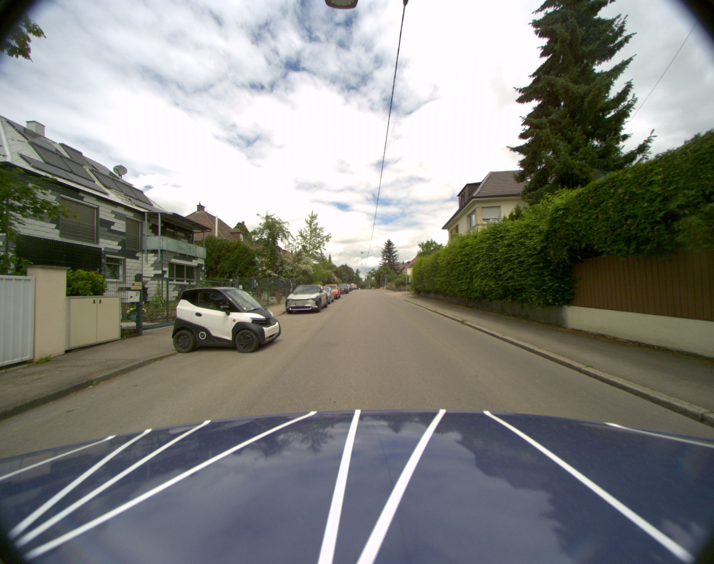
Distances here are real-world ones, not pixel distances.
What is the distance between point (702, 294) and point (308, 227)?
3212 cm

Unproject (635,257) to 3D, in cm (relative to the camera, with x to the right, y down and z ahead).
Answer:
(505, -49, 457)

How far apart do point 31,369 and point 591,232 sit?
11623mm

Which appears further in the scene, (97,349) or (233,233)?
(233,233)

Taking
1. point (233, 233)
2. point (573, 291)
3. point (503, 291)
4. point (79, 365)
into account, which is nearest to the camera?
point (79, 365)

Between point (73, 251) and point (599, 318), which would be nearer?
point (599, 318)

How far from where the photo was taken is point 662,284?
4.65 meters

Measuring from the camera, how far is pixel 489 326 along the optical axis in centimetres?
890

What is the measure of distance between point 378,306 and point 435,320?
22.3 feet

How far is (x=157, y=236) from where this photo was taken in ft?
61.2

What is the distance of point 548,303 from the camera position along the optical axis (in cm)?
707

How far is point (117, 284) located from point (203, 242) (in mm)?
20688

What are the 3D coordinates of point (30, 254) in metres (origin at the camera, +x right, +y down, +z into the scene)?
(-14.96, -1.37, 11.43)

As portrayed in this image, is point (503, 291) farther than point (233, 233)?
No

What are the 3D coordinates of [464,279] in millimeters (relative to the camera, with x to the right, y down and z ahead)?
(5011, -260, 11824)

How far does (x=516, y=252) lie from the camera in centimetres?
808

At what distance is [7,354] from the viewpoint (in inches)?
180

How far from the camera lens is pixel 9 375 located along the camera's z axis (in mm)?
4657

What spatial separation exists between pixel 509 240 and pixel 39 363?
41.0 ft

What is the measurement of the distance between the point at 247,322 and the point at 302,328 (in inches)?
158

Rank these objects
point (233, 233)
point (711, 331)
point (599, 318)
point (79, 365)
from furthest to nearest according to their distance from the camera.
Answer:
1. point (233, 233)
2. point (599, 318)
3. point (79, 365)
4. point (711, 331)

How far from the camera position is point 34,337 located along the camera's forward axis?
4.90m

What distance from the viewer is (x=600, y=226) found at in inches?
199
